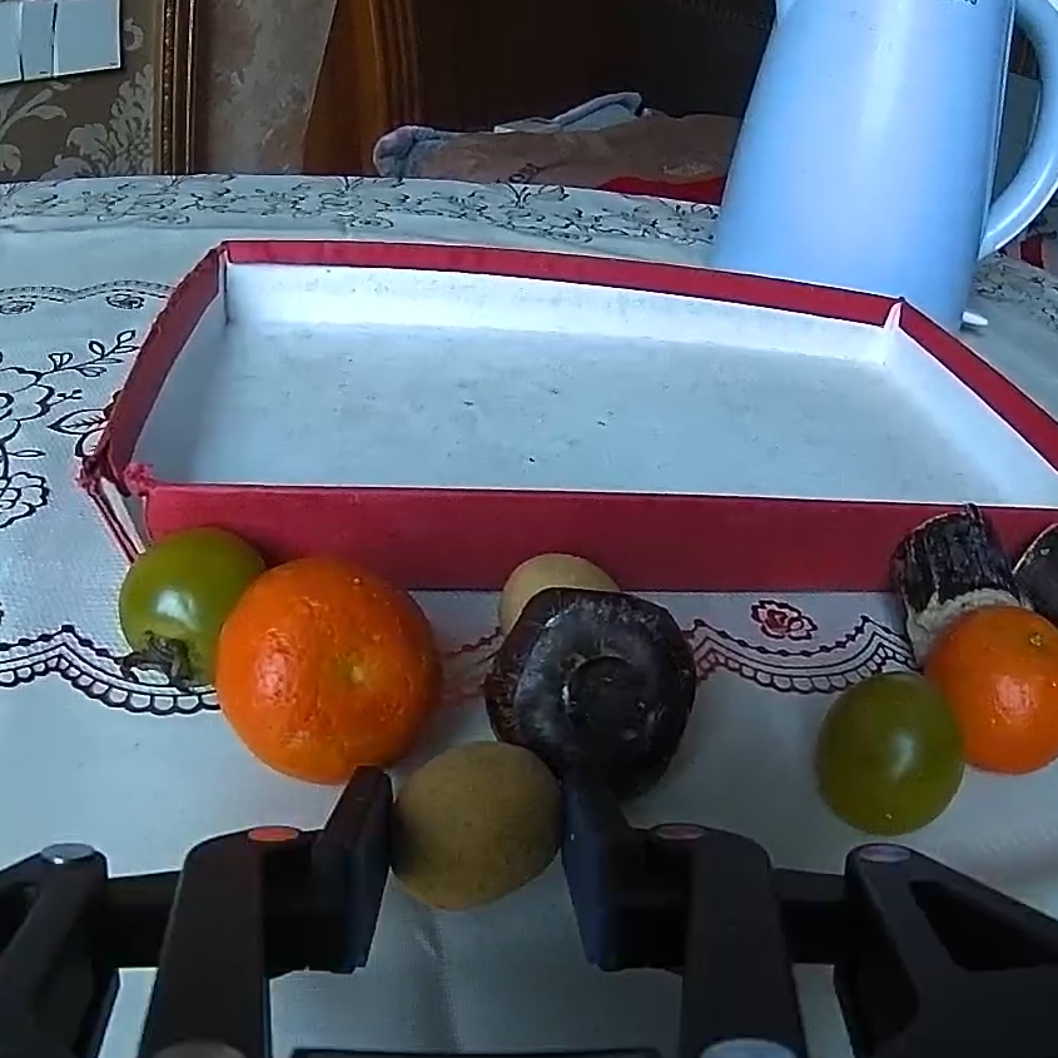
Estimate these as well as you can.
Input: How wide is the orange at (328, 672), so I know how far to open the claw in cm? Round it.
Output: ~4 centimetres
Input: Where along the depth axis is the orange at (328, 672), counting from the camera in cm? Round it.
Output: ~17 centimetres
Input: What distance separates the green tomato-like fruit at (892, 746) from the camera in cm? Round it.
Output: ~18 centimetres
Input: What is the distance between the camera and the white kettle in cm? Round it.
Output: ~41 centimetres
